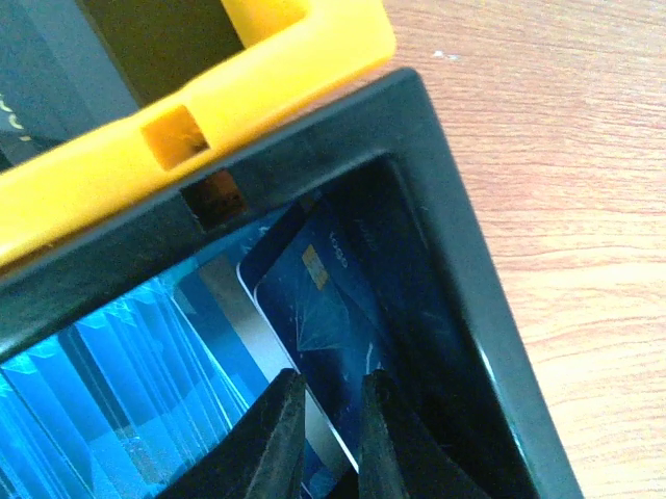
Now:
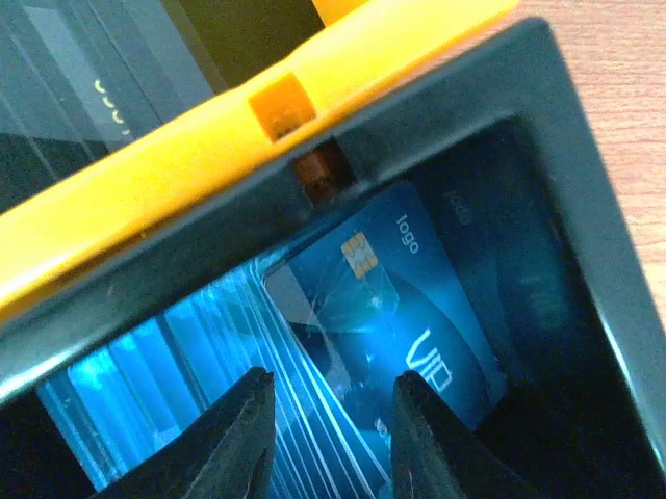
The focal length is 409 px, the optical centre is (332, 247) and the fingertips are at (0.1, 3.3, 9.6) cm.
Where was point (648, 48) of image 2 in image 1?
[535, 82]
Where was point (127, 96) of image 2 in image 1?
[26, 100]
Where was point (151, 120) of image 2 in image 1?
[55, 127]
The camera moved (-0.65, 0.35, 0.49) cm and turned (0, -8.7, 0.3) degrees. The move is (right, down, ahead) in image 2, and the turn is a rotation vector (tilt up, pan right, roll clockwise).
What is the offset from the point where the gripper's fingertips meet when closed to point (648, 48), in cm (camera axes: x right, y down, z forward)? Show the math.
Same point in image 1: (535, 82)
Lens distortion: small
Corrected for the turn = (535, 82) rotated by (0, 8.7, -0.3) degrees = (618, 65)
Shift in x = 618 − 648 = -30 px
Pixels from centre = 618 − 332 = 286 px
Depth = (focal length × move right − pixels from centre × move ahead) / shift = (409 × (-0.65) − 286 × 0.49) / (-30) = (-265.85 − 140.14) / (-30) = -405.99 / (-30) = 13.5 cm
Right of the camera ≈ 10.6 cm
Down from the camera ≈ -6.7 cm
Offset = (right, down, depth) − fingertips = (10.6, -6.7, 13.5) − (0.1, 3.3, 9.6) = (10.5, -10.0, 3.9) cm
Would closing now pinch that exact spot? no
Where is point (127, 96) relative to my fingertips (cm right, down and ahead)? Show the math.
Same point in image 1: (26, 100)
Lens distortion: small
Corrected for the turn = (26, 100) rotated by (0, 8.7, -0.3) degrees = (113, 115)
Shift in y = 115 − 96 = 19 px
Pixels from centre = 115 − 247 = -132 px
Depth = (focal length × move down − pixels from centre × move ahead) / shift = (409 × 0.35 − (-132) × 0.49) / 19 = (143.15 − (-64.68)) / 19 = 207.83 / 19 = 10.9 cm
Right of the camera = (x − centre x) × depth / focal length = (127 − 332) × 10.9 / 409 = -5.5 cm
Down from the camera = (y − centre y) × depth / focal length = (96 − 247) × 10.9 / 409 = -4.0 cm
Offset = (right, down, depth) − fingertips = (-5.5, -4.0, 10.9) − (0.1, 3.3, 9.6) = (-5.6, -7.3, 1.3) cm
Would closing now pinch that exact spot? no
